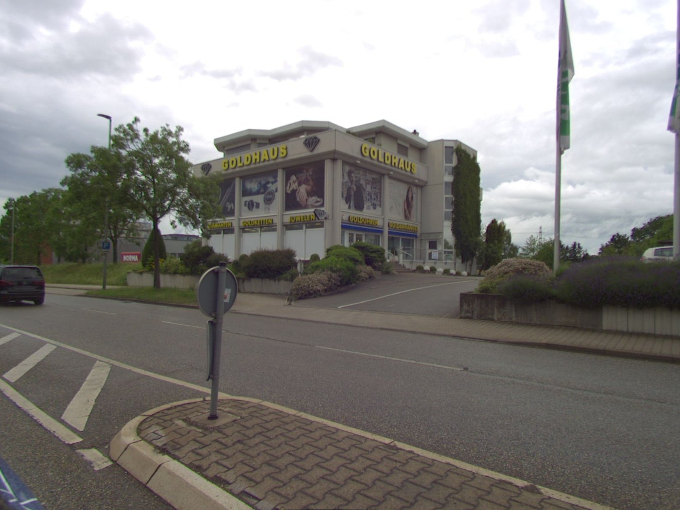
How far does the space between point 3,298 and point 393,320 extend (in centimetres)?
1451

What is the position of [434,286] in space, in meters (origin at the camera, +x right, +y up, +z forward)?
(4.42, -1.44, 20.04)

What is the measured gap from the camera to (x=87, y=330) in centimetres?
1008

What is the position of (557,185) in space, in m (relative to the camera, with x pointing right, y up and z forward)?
(5.90, 1.84, 11.63)

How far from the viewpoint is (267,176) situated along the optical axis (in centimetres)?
3406

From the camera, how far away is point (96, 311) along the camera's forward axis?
596 inches

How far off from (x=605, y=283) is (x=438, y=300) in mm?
6424

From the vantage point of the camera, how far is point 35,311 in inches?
584

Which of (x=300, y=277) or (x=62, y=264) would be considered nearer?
(x=300, y=277)

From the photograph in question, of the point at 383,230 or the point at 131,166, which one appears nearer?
the point at 131,166

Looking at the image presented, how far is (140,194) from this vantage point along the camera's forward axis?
20.7m

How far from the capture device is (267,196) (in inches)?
1335

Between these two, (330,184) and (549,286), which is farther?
(330,184)

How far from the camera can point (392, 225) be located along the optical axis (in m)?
35.2

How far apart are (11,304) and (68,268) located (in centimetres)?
4238

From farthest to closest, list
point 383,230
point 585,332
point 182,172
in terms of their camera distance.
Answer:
point 383,230 > point 182,172 > point 585,332

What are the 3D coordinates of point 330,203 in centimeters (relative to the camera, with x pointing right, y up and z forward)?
(-69, 348, 2963)

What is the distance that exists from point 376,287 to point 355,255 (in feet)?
10.6

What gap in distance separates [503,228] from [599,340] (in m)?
34.2

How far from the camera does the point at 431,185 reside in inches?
1533

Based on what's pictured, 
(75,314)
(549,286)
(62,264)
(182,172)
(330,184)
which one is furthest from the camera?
(62,264)

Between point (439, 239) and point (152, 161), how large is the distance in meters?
25.3

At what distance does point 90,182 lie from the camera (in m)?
18.9
